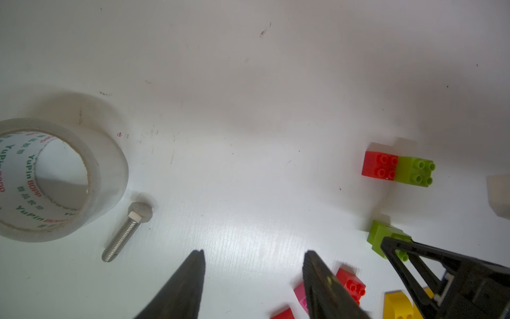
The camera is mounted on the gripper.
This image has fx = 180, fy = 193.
Q: Do you know how far the fingertips are from the green brick near 413,172 in cm? Format: JSON
A: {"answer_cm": 23.8}
Q: Tell me whether the jaws would still fall short of the bolt near 139,210 once pushed 18 centimetres along their axis. Format: JSON
A: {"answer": false}
Q: how far forward must the claw go to be level with the small red plastic brick near 379,163
Report lengths in cm. Format: JSON
A: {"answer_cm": 14.2}
Q: Determine the left-right offset of the bolt near 139,210 from the fingertips. Report lengths in cm. Format: JSON Use signs: + is right.
A: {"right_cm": -12.0}
